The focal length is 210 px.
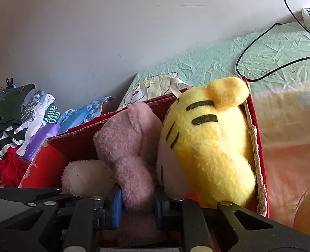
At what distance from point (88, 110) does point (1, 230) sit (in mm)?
658

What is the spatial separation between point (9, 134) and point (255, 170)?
0.752 m

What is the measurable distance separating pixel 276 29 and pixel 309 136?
1.190ft

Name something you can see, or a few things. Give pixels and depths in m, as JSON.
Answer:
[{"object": "upright mauve bear", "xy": [130, 150], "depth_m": 0.148}]

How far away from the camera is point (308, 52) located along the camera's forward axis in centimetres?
34.0

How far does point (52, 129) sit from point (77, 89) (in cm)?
24.8

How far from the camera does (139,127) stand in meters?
0.152

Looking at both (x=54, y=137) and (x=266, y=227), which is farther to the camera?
(x=54, y=137)

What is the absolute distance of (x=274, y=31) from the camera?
1.506 ft

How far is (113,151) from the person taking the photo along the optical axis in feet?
0.494

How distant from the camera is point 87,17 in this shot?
0.584 metres

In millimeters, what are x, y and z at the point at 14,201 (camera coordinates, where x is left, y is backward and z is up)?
(113, -140, -60)

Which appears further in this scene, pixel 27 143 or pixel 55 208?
pixel 27 143

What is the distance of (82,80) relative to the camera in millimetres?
763

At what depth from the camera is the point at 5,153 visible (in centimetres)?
65.0

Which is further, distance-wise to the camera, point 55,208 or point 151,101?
point 151,101

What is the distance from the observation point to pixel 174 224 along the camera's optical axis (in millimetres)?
90

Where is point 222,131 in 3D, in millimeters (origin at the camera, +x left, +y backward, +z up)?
(-39, -122, -3)
